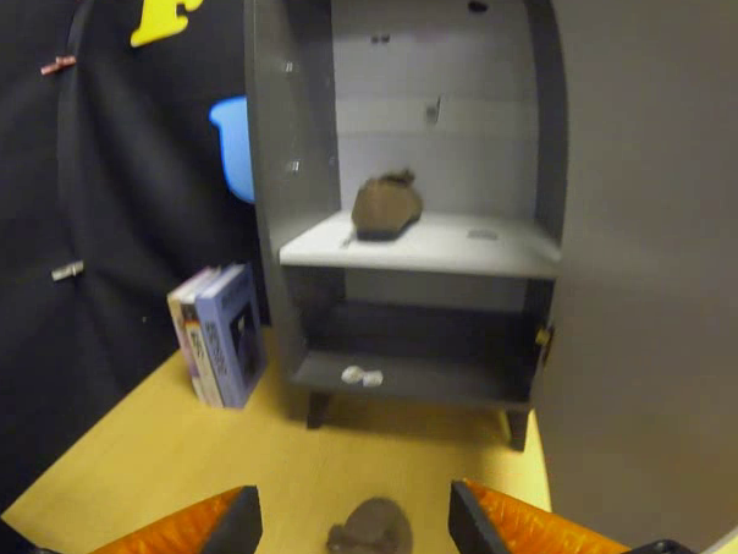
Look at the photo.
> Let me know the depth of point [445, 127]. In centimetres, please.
64.4 cm
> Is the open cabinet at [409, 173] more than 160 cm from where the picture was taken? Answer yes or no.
no
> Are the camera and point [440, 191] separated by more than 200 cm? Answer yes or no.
no
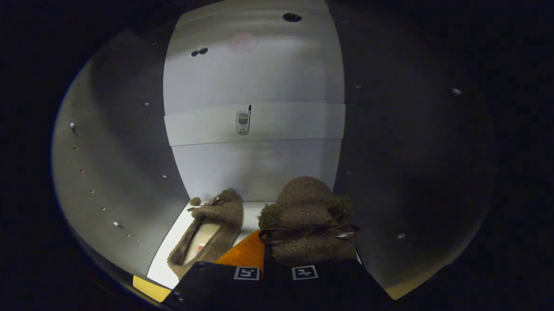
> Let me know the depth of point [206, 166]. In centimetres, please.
29.1 cm
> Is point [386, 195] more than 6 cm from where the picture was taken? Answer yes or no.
yes
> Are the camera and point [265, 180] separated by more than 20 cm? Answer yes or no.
yes
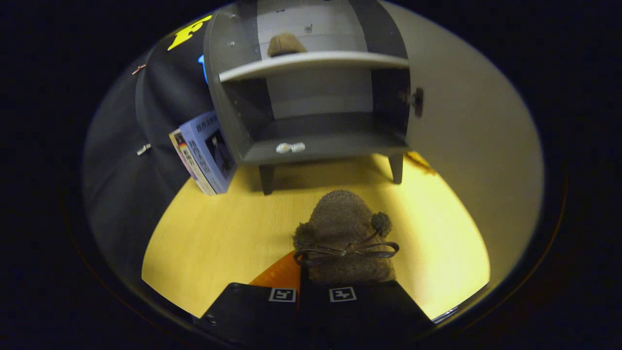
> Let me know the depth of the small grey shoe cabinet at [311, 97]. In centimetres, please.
46.5 cm
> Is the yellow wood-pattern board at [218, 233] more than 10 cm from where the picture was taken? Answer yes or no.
yes
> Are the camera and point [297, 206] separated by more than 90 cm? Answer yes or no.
no
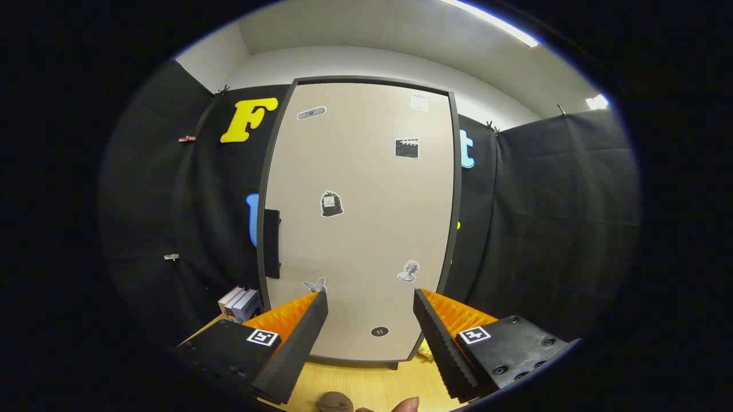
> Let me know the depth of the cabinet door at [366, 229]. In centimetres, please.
31.2 cm
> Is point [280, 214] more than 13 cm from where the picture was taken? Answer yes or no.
yes
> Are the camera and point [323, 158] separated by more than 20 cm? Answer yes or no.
yes
